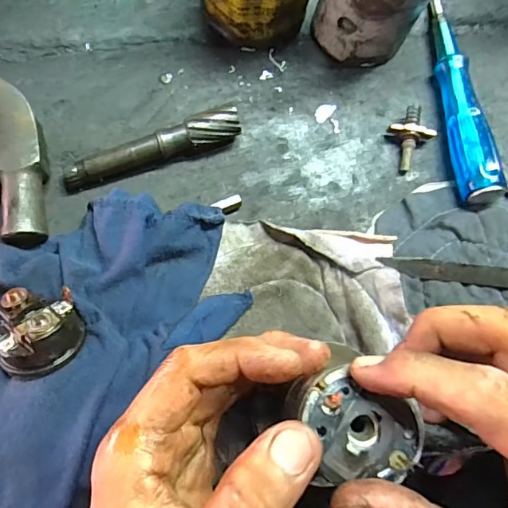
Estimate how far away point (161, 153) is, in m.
0.304
